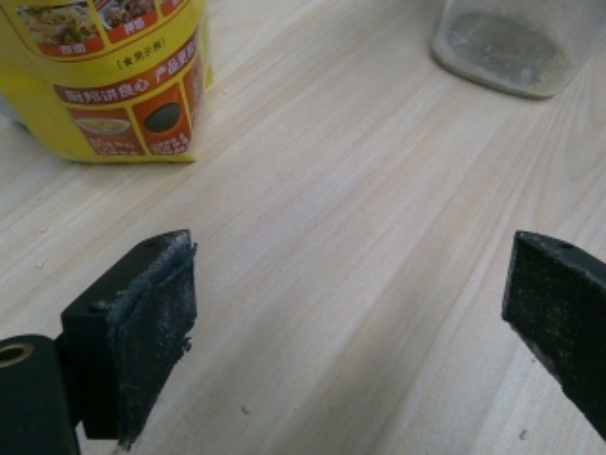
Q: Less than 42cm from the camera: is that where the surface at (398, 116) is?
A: yes
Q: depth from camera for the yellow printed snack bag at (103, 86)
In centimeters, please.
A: The depth is 11.2cm.
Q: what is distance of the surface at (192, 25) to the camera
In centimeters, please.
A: Maybe 12.3cm.
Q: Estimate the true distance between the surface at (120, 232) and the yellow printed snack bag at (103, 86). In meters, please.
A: Roughly 0.051m in a straight line.
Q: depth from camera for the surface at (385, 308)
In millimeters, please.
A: 136mm.
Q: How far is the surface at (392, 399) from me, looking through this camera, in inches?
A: About 4.8in from the camera.
